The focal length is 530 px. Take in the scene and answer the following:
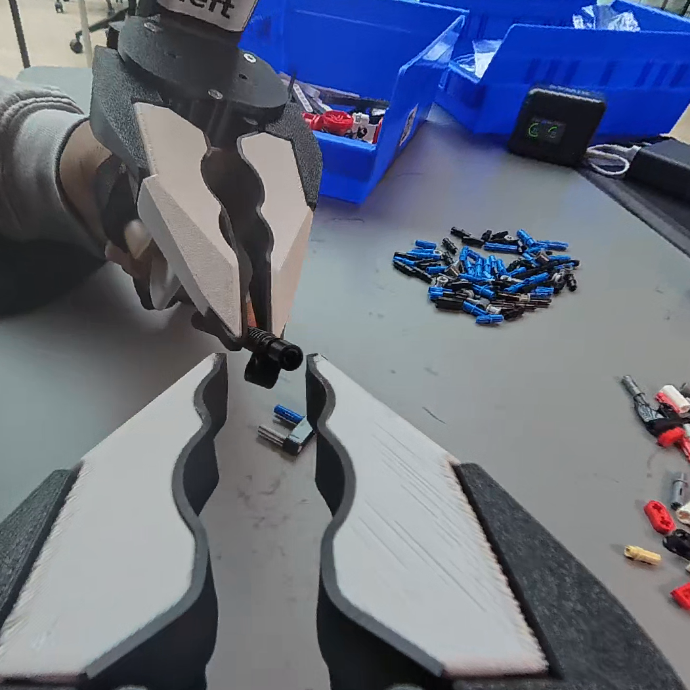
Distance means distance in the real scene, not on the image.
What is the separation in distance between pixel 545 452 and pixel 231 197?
0.20 meters

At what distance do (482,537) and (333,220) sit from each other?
0.38 metres

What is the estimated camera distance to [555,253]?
456 millimetres

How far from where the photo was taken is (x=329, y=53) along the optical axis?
666 mm

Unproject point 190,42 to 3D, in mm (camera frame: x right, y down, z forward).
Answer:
(-67, -125, 234)

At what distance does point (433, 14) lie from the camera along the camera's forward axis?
62.4cm

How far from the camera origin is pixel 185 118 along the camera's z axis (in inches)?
8.60

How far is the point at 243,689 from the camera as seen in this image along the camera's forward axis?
163 millimetres

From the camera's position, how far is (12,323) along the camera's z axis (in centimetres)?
28.6

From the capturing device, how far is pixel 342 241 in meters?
0.42

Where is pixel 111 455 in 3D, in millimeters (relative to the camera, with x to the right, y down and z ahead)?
(-43, 20, 90)

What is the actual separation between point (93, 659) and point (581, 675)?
0.06 m

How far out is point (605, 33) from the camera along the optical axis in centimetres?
63.2

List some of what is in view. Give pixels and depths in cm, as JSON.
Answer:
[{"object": "connector", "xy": [272, 353], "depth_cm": 15.2}]
